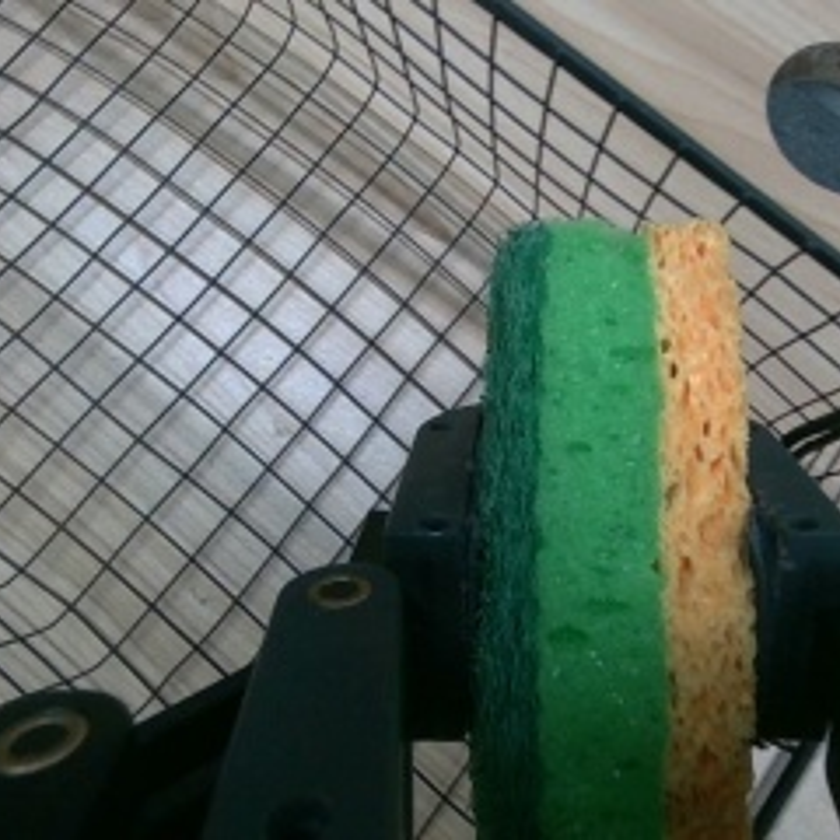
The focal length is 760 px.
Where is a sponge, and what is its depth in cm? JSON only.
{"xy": [614, 621], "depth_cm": 7.2}
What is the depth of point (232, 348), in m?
0.18
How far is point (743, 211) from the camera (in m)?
0.20
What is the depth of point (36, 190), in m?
0.18
